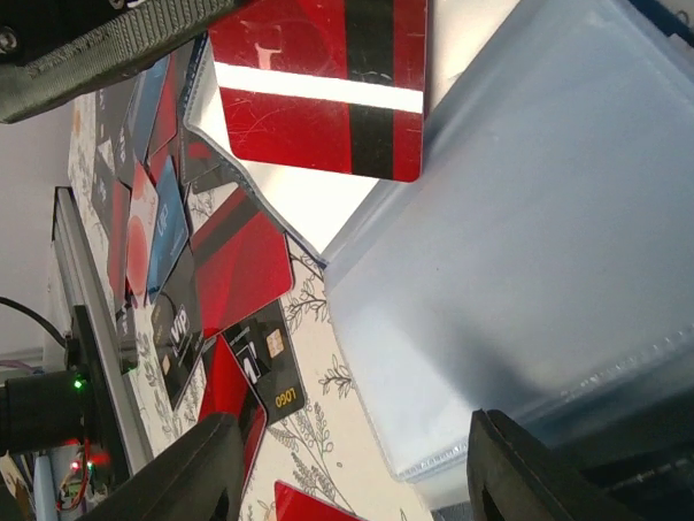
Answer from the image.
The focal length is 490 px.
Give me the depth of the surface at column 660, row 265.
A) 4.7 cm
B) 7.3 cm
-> B
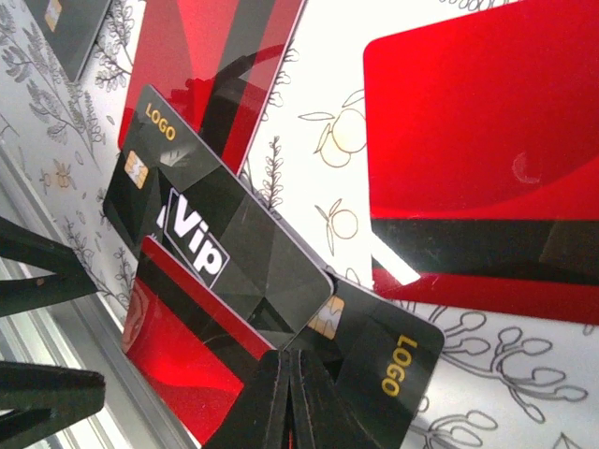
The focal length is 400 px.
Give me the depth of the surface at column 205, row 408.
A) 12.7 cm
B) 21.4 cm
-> A
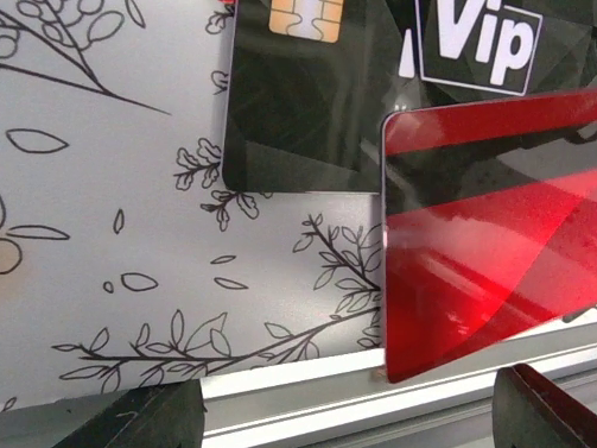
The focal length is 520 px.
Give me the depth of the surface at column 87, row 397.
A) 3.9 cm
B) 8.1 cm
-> B
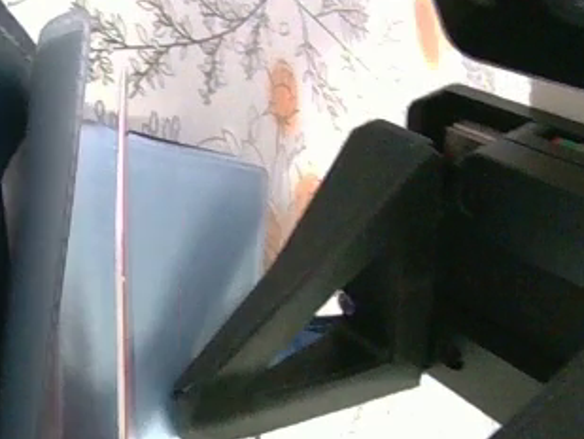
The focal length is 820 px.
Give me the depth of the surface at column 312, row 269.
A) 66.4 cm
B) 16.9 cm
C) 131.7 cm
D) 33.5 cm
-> B
